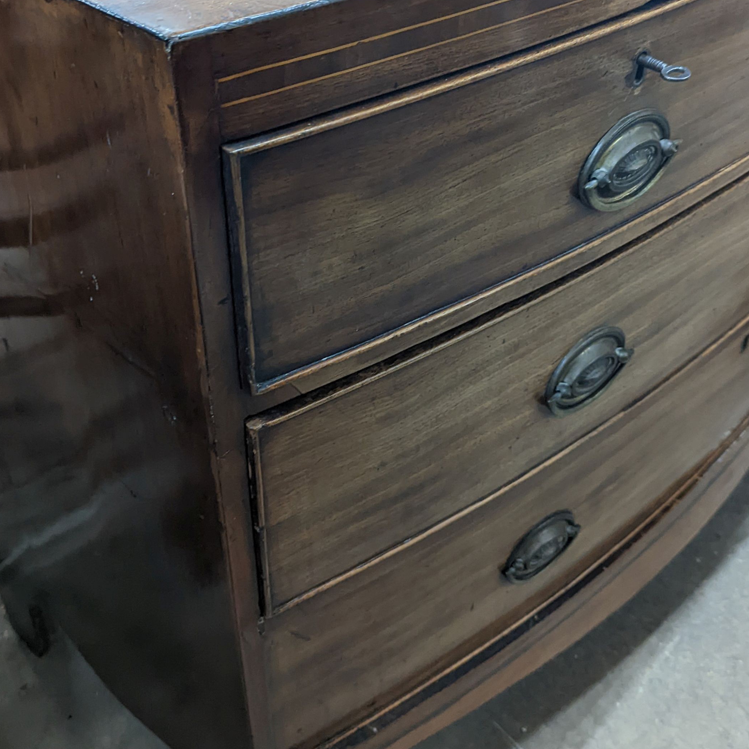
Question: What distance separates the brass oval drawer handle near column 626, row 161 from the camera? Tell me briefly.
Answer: Around 0.976 metres.

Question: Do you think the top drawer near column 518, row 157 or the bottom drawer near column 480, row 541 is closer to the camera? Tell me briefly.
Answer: Going with the top drawer.

